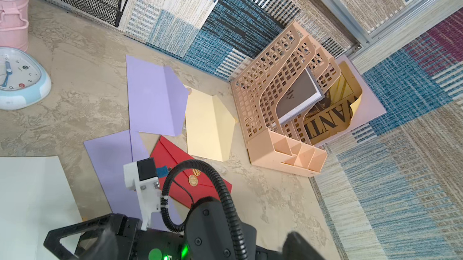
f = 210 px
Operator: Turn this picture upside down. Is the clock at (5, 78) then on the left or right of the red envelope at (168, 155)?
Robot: right
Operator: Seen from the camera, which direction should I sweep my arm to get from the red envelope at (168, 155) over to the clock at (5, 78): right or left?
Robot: left
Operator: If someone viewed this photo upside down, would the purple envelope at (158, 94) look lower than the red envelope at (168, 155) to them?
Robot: yes
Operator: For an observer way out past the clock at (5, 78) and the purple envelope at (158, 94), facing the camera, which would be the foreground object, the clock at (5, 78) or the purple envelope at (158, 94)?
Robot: the purple envelope
